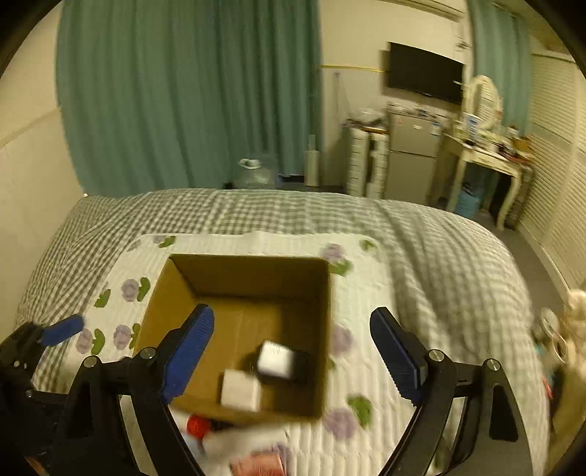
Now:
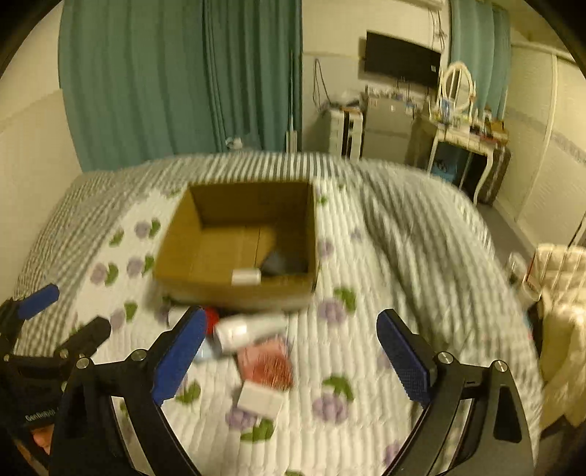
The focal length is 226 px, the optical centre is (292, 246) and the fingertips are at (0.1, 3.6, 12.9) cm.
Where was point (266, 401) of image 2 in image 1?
out of view
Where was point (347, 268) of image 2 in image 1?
[366, 370]
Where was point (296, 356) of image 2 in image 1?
[295, 467]
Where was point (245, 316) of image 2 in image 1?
[239, 429]
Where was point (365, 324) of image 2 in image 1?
[378, 443]
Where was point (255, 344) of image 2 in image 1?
[249, 455]
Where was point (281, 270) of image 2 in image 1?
[285, 373]
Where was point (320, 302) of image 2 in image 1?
[329, 410]
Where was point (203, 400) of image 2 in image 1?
out of view
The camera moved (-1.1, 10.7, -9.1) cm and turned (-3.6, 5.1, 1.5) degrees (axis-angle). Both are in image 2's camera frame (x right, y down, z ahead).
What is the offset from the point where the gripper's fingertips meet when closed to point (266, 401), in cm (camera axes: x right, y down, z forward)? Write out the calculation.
Same point in image 1: out of view, so can't triangulate
Estimated depth ≈ 22.6 cm
Right of the camera ≈ -3.1 cm
Down from the camera ≈ 18.8 cm
Offset = (right, down, depth) - fingertips = (-3.1, 18.8, 22.6) - (0.1, 3.6, 12.9) = (-3.2, 15.2, 9.7) cm
Between the fingers? no
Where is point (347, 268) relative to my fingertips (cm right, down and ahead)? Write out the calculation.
Same point in image 1: (366, 370)
Lens distortion: too large to triangulate
Estimated depth ≈ 35.9 cm
Right of the camera = (x - centre x) × depth / focal length = (347 - 292) × 35.9 / 226 = 8.7 cm
Down from the camera = (y - centre y) × depth / focal length = (268 - 246) × 35.9 / 226 = 3.5 cm
Offset = (right, down, depth) - fingertips = (8.7, 3.5, 35.9) - (0.1, 3.6, 12.9) = (8.6, -0.1, 23.0) cm
Between the fingers? no
